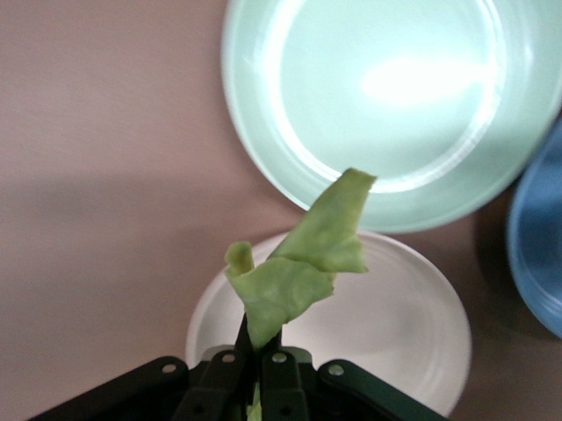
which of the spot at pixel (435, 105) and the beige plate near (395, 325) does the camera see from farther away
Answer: The beige plate near (395, 325).
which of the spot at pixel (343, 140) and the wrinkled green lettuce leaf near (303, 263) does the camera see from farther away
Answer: The spot at pixel (343, 140).
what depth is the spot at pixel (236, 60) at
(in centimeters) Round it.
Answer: 20 cm.
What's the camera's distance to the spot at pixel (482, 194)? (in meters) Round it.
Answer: 0.21 m.
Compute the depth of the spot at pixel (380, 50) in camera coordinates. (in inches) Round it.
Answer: 8 in.
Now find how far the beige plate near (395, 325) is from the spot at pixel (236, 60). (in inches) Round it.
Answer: 8 in.
